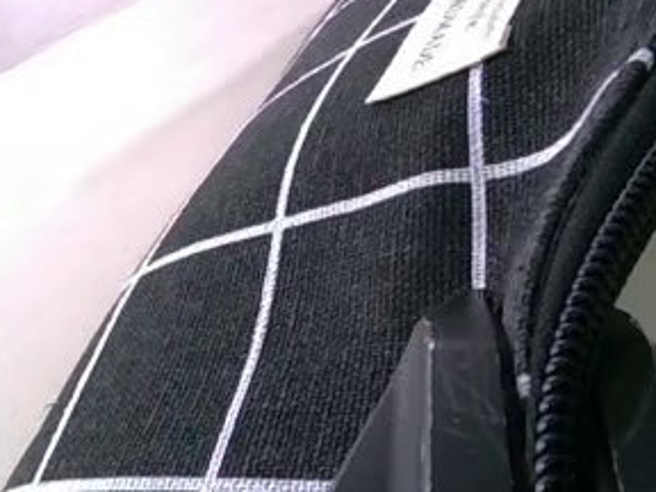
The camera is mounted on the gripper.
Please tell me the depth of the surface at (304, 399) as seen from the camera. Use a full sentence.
Measured from the camera, the surface at (304, 399) is 0.114 metres away.
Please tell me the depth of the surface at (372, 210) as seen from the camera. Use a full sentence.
Measured from the camera, the surface at (372, 210) is 0.127 metres away.
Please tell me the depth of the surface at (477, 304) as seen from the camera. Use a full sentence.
Measured from the camera, the surface at (477, 304) is 0.082 metres away.
